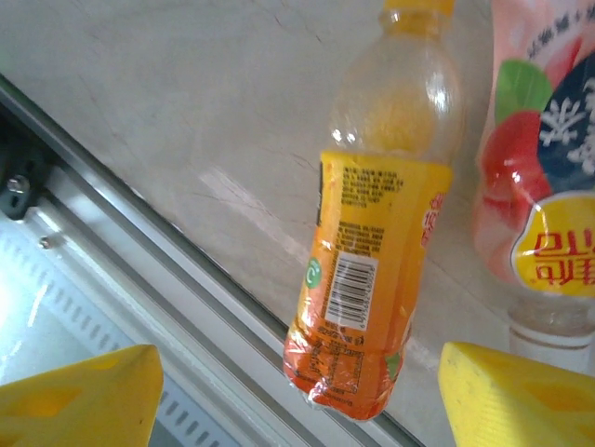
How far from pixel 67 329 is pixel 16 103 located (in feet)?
0.617

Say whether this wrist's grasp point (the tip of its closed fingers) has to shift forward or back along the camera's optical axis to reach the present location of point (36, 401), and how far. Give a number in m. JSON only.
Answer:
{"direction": "back", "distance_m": 0.023}

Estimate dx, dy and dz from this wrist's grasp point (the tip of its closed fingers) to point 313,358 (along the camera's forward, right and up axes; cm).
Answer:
(8.4, 0.8, -3.0)

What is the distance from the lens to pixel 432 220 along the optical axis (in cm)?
16.5

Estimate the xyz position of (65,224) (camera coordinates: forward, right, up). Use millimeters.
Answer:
(290, -182, 0)

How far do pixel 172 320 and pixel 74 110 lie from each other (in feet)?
0.567

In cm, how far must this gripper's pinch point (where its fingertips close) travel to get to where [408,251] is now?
8.8

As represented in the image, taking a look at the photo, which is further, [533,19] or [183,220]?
[183,220]

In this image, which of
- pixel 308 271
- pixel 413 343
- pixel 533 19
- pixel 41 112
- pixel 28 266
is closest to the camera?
pixel 533 19

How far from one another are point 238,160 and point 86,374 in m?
0.179

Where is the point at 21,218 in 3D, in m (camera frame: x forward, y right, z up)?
(0.300, -0.225, 0.005)

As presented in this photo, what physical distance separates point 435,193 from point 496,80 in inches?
2.03

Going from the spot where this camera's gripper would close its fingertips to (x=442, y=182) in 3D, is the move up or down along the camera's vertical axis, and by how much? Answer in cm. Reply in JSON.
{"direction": "up", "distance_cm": 5.4}

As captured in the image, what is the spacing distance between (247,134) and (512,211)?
0.154m

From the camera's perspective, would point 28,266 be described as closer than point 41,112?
No

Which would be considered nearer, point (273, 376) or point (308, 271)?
point (308, 271)

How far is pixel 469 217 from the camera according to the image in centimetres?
20.1

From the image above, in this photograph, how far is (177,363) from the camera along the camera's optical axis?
0.273 meters

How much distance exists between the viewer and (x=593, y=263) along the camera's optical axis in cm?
13.0

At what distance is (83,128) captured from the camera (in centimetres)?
27.0

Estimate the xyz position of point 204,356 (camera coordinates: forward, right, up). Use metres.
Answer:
(0.268, -0.065, -0.097)

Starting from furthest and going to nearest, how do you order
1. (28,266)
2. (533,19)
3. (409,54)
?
(28,266)
(409,54)
(533,19)

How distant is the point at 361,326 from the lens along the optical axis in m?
0.165

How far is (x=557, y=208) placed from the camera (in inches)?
5.18

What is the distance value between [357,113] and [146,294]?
0.208 m

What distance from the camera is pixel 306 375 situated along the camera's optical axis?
180 mm

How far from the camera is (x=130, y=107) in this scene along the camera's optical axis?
0.255m
